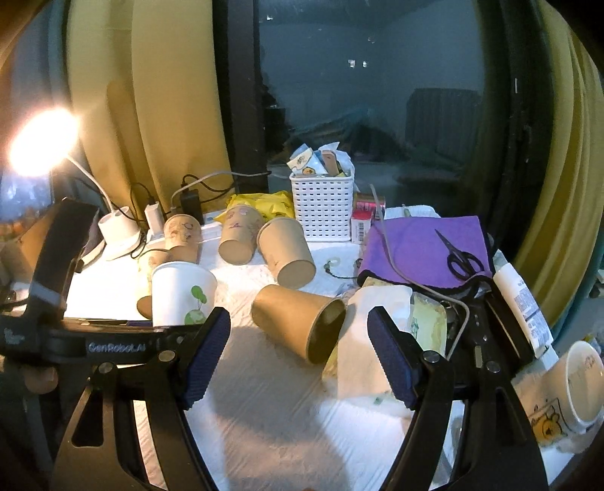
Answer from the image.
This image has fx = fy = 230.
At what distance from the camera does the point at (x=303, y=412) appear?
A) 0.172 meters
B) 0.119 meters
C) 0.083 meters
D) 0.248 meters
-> A) 0.172 meters
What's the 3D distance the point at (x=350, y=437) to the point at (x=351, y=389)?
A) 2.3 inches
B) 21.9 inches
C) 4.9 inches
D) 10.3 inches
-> A) 2.3 inches
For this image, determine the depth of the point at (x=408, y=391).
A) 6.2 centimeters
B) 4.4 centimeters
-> A) 6.2 centimeters
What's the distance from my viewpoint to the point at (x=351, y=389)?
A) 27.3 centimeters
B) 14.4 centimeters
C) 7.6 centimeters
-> B) 14.4 centimeters
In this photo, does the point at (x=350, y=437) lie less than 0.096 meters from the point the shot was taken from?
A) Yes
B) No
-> B) No
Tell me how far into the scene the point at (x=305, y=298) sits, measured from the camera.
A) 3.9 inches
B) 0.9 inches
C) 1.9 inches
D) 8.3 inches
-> D) 8.3 inches
